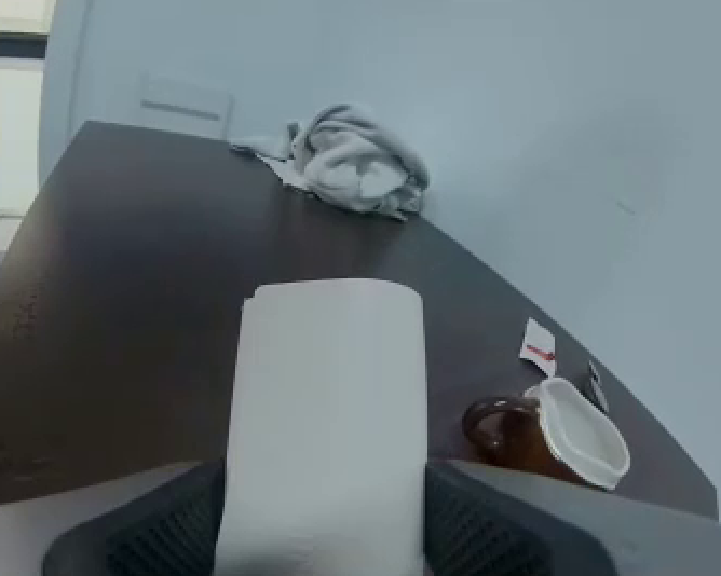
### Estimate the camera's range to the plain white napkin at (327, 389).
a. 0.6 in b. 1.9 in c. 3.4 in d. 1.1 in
c. 3.4 in

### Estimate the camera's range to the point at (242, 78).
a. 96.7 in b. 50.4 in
b. 50.4 in

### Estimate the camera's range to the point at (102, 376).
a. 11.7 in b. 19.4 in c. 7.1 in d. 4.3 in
c. 7.1 in

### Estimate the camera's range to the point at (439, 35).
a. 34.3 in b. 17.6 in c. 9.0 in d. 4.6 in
a. 34.3 in

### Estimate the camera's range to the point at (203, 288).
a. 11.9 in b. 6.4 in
a. 11.9 in

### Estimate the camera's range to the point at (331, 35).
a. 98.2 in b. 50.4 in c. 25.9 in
b. 50.4 in

